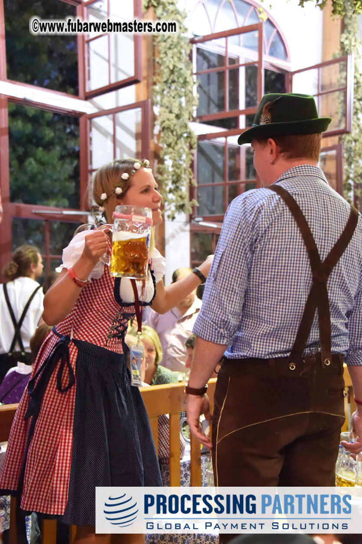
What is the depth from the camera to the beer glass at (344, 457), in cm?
217.6
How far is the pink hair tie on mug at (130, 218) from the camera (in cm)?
144.4
